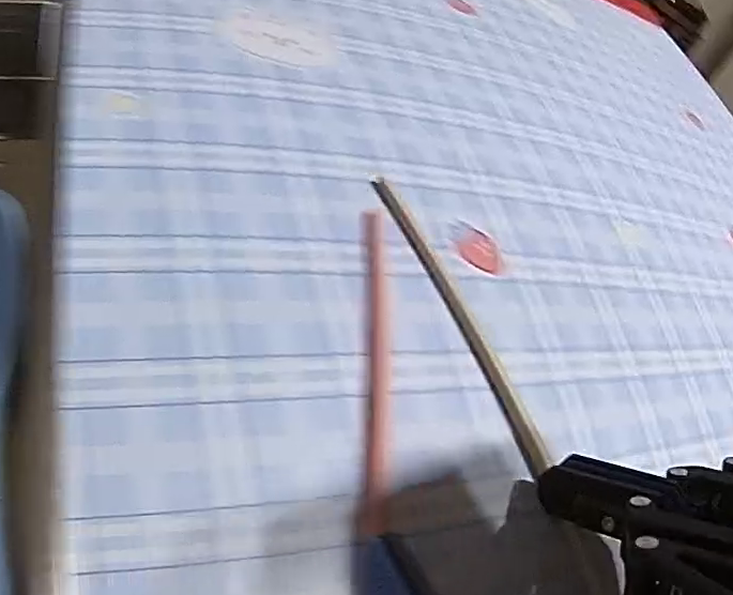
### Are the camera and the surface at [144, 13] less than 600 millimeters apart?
Yes

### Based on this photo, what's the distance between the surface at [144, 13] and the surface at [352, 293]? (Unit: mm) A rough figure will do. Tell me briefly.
roughly 186 millimeters

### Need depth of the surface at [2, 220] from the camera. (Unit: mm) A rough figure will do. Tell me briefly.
172 millimeters.

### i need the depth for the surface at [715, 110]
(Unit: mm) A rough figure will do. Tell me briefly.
Depth: 621 millimeters.

